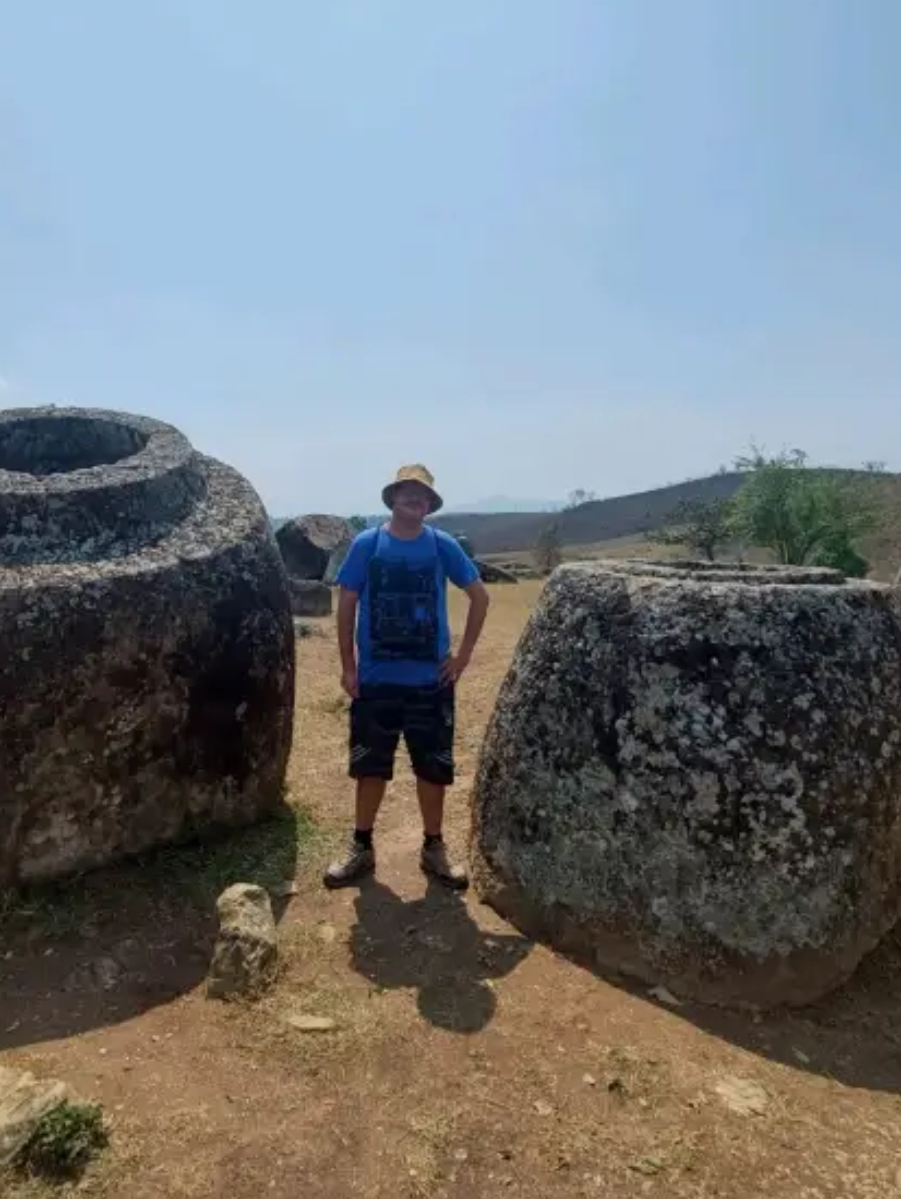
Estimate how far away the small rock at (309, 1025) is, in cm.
358.0
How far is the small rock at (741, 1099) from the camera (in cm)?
318.0
